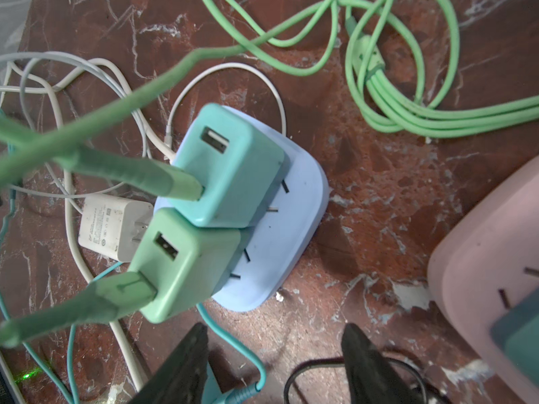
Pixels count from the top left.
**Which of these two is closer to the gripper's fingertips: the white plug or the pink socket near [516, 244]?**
pink socket

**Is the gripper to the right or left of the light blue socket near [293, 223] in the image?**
left

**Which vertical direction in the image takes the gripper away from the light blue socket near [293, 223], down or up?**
down

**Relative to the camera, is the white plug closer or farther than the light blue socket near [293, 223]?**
farther

